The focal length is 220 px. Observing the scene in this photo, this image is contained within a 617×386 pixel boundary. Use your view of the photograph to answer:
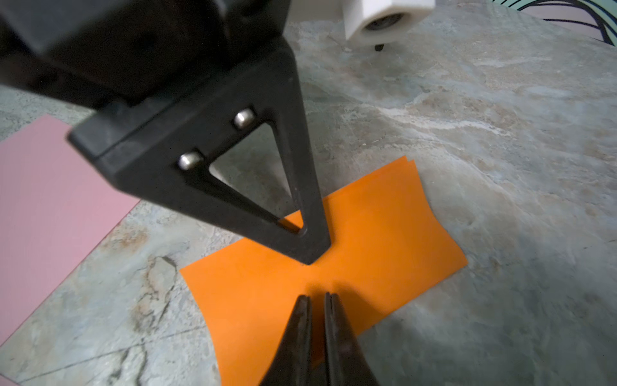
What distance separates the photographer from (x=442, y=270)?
10.5 centimetres

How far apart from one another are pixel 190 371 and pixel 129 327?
3.4cm

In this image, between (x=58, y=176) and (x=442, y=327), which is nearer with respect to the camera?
(x=442, y=327)

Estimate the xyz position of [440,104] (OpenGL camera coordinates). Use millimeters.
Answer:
(99, 63, -171)

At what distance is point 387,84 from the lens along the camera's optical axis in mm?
183

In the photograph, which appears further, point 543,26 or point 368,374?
point 543,26

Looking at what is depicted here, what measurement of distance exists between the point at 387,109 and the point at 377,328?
138mm

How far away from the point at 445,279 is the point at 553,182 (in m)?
0.10

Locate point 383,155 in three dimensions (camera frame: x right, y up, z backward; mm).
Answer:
(46, 21, -143)

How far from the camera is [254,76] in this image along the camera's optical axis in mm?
66

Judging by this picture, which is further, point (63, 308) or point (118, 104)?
point (63, 308)

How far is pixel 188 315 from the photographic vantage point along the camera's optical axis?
0.315 feet

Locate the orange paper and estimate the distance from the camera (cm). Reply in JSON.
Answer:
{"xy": [383, 226], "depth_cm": 10.9}

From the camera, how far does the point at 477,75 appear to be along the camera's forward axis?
0.624ft

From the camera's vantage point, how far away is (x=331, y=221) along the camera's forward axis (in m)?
0.11

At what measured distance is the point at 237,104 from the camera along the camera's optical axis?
0.07 metres

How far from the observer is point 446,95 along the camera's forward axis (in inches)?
6.96
